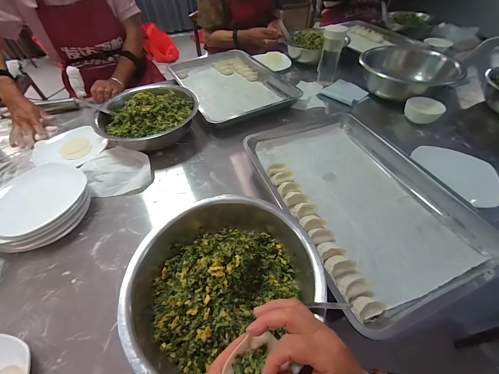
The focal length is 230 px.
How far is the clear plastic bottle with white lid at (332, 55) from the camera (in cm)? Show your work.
Opposite edges: (337, 24), (325, 86)
Actual size ≈ 23.0 cm
Size in pixels = √((337 - 325)² + (86 - 24)²) = 63 px
Distance = focal length × actual size / size in pixels = 230 × 23.0 / 63 = 84.0 cm
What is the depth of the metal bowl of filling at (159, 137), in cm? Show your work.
Opposite edges: (92, 126), (199, 105)
Actual size ≈ 31.8 cm
Size in pixels = √((199 - 92)² + (126 - 105)²) = 109 px
Distance = focal length × actual size / size in pixels = 230 × 31.8 / 109 = 67.1 cm
